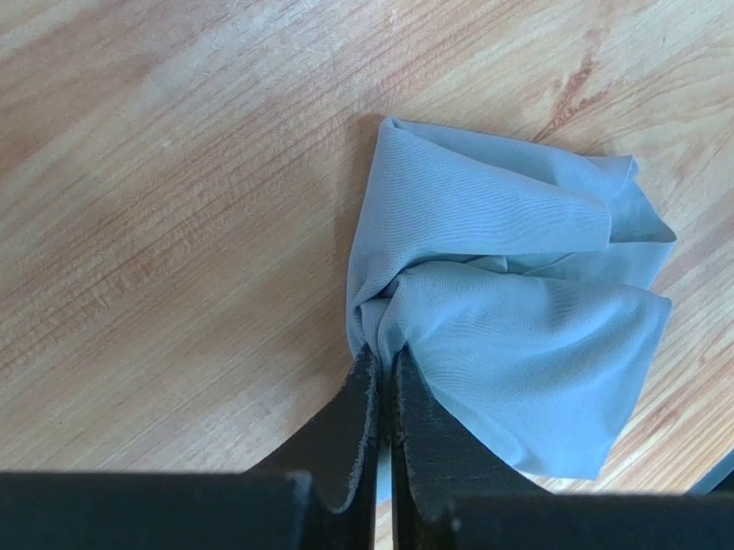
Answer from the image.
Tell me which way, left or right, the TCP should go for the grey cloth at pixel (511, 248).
Easy: right.

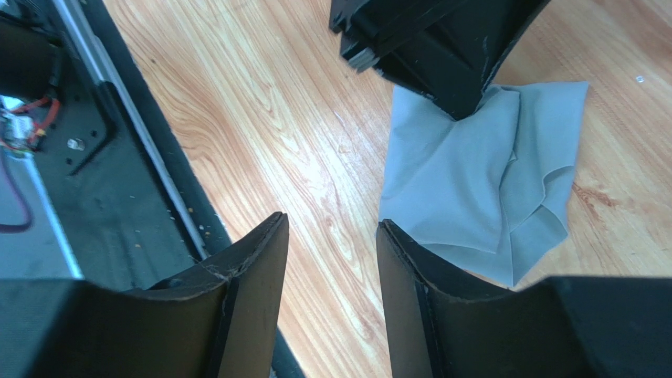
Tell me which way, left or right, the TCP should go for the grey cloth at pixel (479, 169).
Easy: right.

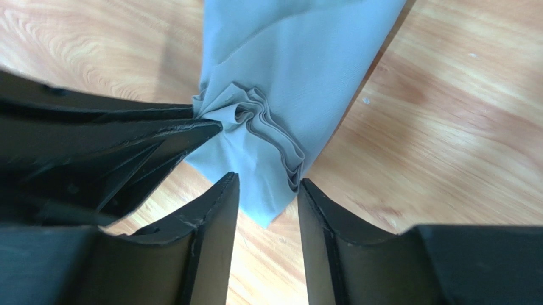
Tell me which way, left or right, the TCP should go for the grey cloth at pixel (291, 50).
Easy: right.

